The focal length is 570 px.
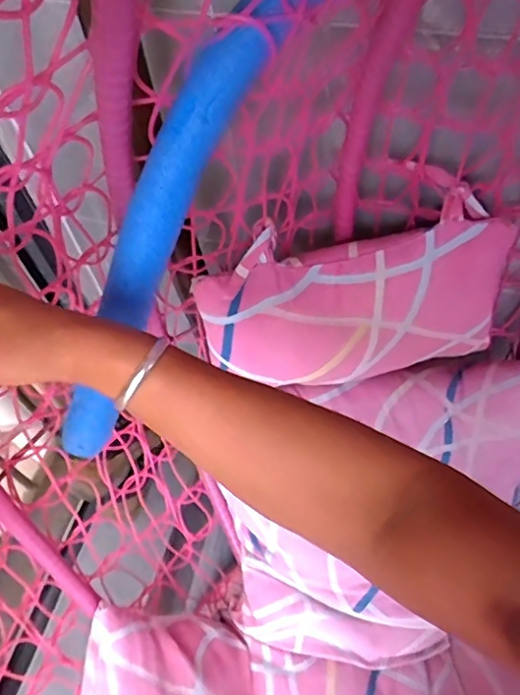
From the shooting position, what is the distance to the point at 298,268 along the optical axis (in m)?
0.581

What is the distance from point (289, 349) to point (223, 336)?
74mm

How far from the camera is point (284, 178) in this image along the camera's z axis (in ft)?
1.662

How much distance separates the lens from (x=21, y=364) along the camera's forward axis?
315 millimetres

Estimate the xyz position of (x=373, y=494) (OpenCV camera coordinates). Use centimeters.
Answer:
(6.1, 7.9, 30.6)

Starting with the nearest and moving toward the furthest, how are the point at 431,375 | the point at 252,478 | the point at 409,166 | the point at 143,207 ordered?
the point at 252,478
the point at 143,207
the point at 409,166
the point at 431,375

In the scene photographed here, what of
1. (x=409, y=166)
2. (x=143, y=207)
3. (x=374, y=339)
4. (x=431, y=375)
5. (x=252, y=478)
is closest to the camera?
(x=252, y=478)

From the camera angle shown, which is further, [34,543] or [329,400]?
[329,400]

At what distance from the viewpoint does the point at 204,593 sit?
770 millimetres

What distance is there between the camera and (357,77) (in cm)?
41.9

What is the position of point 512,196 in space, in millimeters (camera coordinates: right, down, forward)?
(253, -151, 565)

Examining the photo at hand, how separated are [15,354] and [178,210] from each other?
13.7cm

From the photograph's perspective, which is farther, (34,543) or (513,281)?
(513,281)

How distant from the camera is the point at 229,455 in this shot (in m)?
0.328

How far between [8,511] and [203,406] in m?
0.327

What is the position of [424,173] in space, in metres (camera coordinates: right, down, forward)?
(0.153, -0.162, 0.528)

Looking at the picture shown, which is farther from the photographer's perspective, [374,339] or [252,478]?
[374,339]

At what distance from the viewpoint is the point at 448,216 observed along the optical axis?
54.1cm

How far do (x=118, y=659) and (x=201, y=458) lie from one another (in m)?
0.406

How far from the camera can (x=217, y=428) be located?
12.85 inches

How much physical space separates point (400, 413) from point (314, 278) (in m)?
0.234

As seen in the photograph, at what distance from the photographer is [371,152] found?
53.0cm

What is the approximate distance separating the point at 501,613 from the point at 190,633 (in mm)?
538
